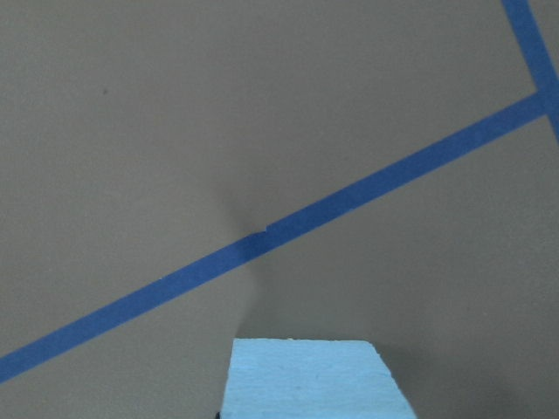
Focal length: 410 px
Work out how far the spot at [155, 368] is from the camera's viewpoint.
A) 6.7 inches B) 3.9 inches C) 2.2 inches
A) 6.7 inches
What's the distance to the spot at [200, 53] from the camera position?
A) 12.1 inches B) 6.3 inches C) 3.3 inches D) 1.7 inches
B) 6.3 inches
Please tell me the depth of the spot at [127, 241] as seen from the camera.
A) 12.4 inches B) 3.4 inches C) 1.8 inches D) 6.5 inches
D) 6.5 inches
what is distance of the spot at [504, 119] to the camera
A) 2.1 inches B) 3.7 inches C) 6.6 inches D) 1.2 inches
C) 6.6 inches
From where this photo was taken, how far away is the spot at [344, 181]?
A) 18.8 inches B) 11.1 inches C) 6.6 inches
C) 6.6 inches
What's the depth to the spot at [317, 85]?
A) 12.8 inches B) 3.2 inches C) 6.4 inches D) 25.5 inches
C) 6.4 inches
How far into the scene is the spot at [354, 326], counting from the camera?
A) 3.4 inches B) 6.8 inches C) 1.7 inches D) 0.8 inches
B) 6.8 inches
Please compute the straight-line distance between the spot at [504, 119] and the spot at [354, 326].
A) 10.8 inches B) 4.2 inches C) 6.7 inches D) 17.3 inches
B) 4.2 inches
